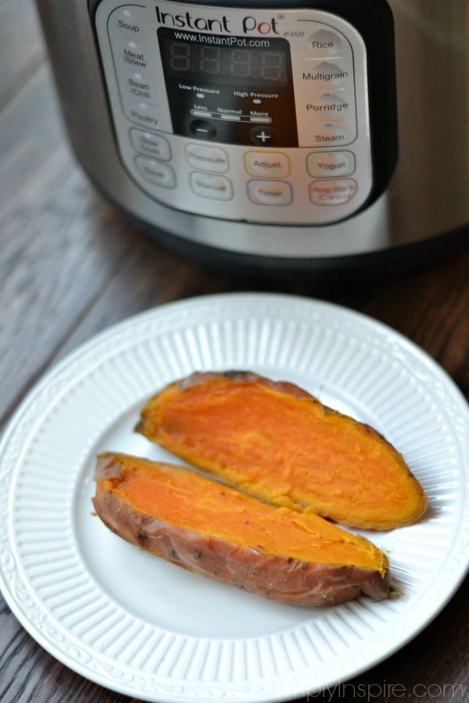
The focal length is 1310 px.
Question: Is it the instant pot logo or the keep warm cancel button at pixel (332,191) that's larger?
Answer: The instant pot logo.

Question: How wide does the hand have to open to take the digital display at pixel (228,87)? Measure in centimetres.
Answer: Roughly 7.7 centimetres.

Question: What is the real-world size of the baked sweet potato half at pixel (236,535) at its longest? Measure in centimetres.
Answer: Roughly 14.7 centimetres.

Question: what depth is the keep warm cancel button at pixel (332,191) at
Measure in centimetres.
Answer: Roughly 68.9 centimetres.

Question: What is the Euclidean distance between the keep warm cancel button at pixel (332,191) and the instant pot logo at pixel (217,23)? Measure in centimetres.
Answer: Roughly 11.1 centimetres.

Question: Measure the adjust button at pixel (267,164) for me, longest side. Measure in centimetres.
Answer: Roughly 2.4 centimetres.

